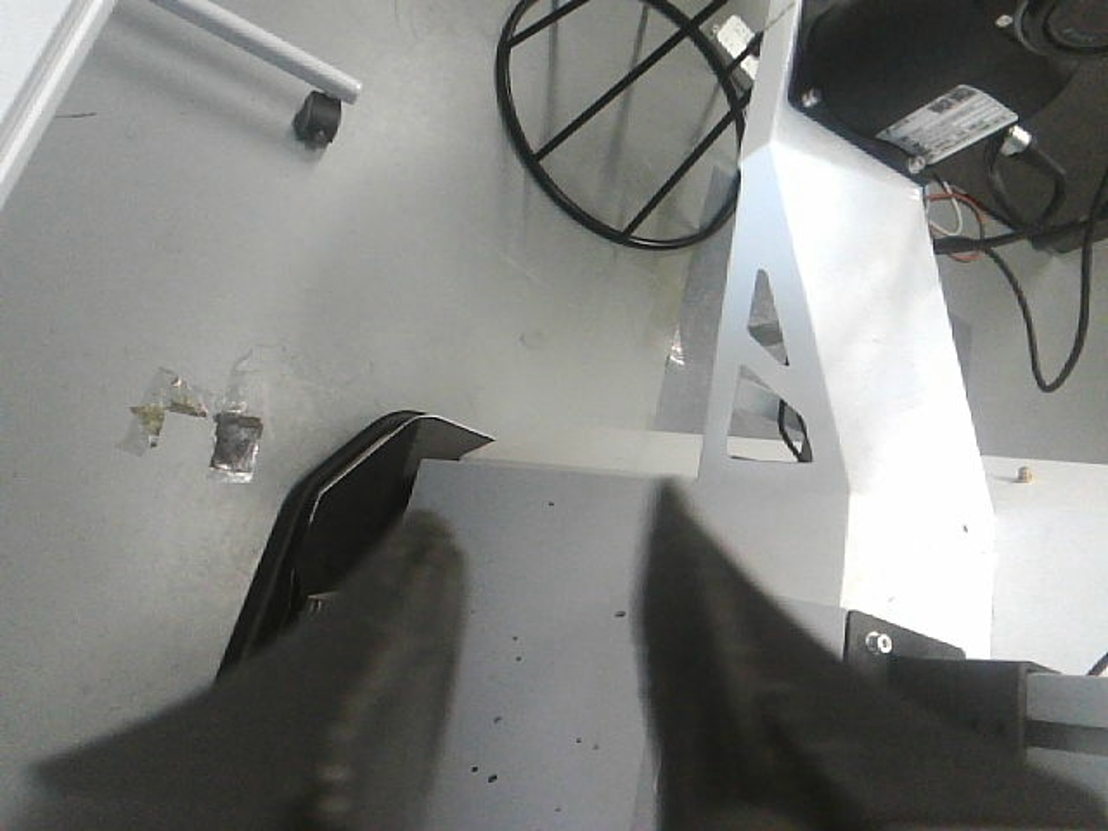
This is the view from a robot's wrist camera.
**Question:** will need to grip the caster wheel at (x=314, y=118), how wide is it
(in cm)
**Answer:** approx. 5 cm

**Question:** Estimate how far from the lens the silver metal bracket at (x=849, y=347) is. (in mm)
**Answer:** approx. 466 mm

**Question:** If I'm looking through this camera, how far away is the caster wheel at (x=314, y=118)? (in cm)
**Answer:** approx. 108 cm

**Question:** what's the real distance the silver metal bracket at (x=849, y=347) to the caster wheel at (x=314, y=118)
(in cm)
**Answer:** approx. 83 cm

